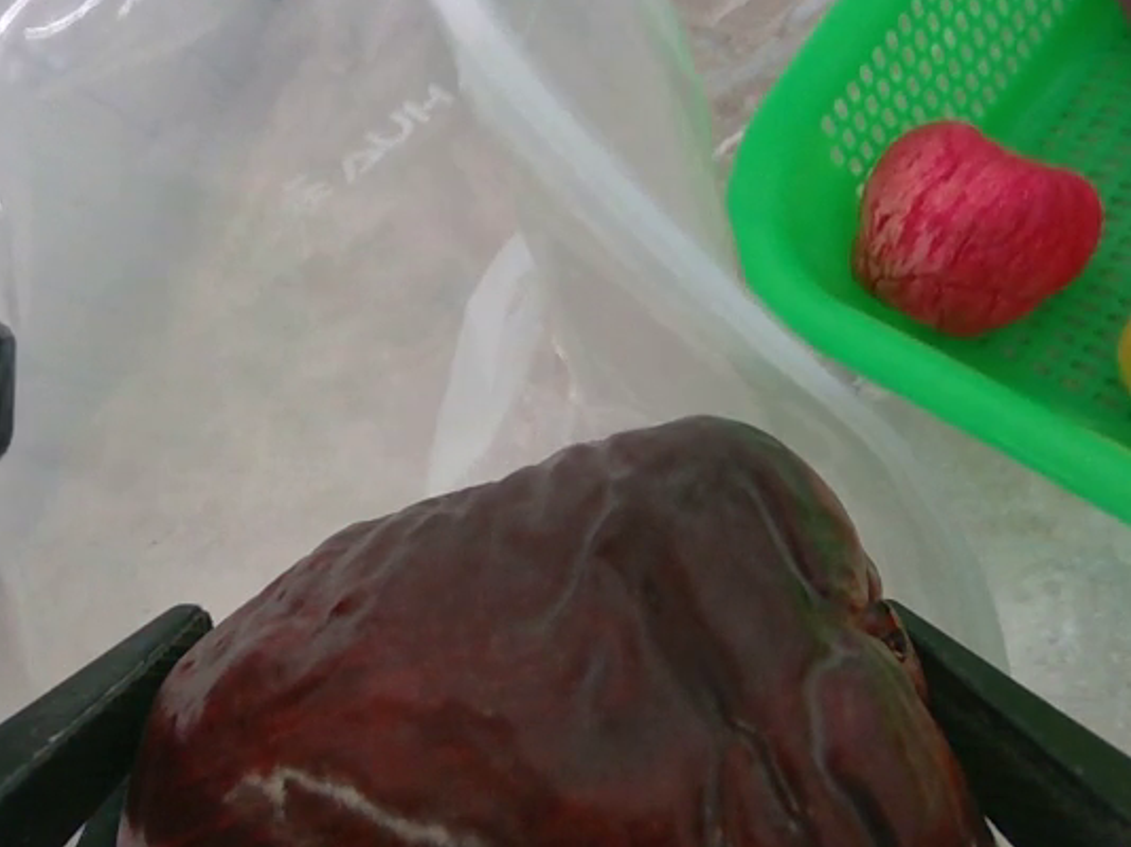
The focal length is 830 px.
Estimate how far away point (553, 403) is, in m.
0.41
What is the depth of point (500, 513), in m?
0.08
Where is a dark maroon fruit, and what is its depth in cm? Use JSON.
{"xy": [530, 663], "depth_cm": 6.8}
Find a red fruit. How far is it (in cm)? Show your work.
Location: (975, 223)
Edge pixels: (865, 188), (1070, 280)
Size in pixels = √((1070 − 865)² + (280 − 188)²) = 225 px
Real size ≈ 7.1 cm
Distance = focal length × real size / size in pixels = 830 × 7.1 / 225 = 26.2 cm
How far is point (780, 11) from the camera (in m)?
0.42
